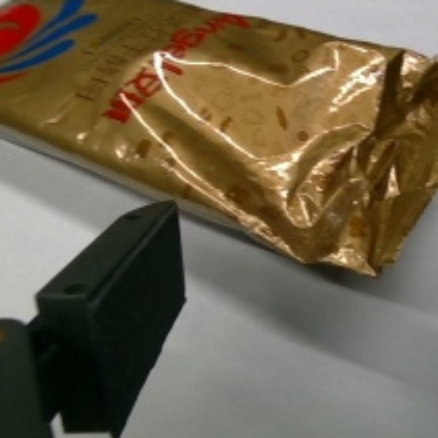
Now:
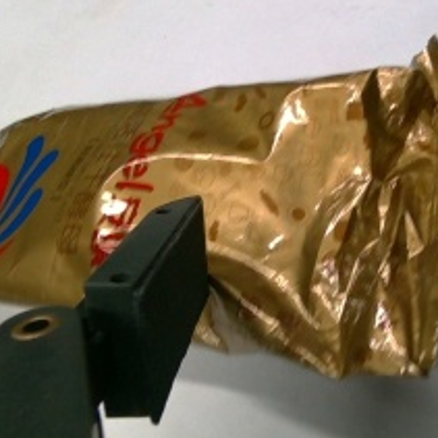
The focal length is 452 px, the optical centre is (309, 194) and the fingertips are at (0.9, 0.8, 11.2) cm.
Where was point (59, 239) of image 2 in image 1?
[80, 86]
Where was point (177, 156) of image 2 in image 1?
[212, 57]
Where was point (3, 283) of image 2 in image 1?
[4, 105]
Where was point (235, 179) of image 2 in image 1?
[258, 90]
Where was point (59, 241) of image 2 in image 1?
[80, 88]
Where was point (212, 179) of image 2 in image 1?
[238, 84]
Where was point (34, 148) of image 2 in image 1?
[71, 5]
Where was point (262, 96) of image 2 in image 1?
[302, 37]
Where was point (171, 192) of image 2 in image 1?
[197, 81]
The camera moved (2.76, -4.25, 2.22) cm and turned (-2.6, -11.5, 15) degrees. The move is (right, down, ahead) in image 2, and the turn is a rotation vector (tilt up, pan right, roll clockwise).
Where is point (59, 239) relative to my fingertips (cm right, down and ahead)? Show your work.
Match in image 1: (80, 86)
Lens distortion: small
Without the rotation = (80, 86) rotated by (2.6, 11.5, -15) degrees = (162, 121)
Parallax in y = 121 - 239 = -118 px
Pixels from centre = 121 - 194 = -73 px
Depth = (focal length * move down - pixels from centre * move ahead) / parallax = (452 * (-4.25) - (-73) * 2.22) / (-118) = (-1921 - (-162.06)) / (-118) = -1758.94 / (-118) = 14.9 cm
Right of the camera = (x - centre x) * depth / focal length = (59 - 309) * 14.9 / 452 = -8.2 cm
Down from the camera = (y - centre y) * depth / focal length = (239 - 194) * 14.9 / 452 = 1.5 cm
Offset = (right, down, depth) - fingertips = (-8.2, 1.5, 14.9) - (0.9, 0.8, 11.2) = (-9.1, 0.7, 3.7) cm
Between the fingers? no
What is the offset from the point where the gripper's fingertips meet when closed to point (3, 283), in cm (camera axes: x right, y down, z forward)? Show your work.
Match in image 1: (4, 105)
Lens distortion: small
Without the rotation = (4, 105) rotated by (2.6, 11.5, -15) degrees = (106, 157)
Parallax in y = 157 - 283 = -126 px
Pixels from centre = 157 - 194 = -37 px
Depth = (focal length * move down - pixels from centre * move ahead) / parallax = (452 * (-4.25) - (-37) * 2.22) / (-126) = (-1921 - (-82.14)) / (-126) = -1838.86 / (-126) = 14.6 cm
Right of the camera = (x - centre x) * depth / focal length = (3 - 309) * 14.6 / 452 = -9.9 cm
Down from the camera = (y - centre y) * depth / focal length = (283 - 194) * 14.6 / 452 = 2.9 cm
Offset = (right, down, depth) - fingertips = (-9.9, 2.9, 14.6) - (0.9, 0.8, 11.2) = (-10.8, 2.1, 3.4) cm
Between the fingers? no
